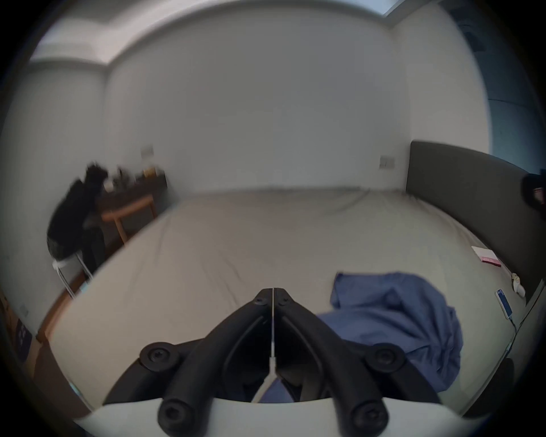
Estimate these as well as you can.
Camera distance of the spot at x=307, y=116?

~104.3 centimeters.

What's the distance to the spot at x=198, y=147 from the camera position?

~115.6 centimeters.

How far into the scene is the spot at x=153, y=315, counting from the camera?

~30.0 centimeters.

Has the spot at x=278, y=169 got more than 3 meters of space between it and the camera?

No.

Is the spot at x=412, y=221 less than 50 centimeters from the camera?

No.

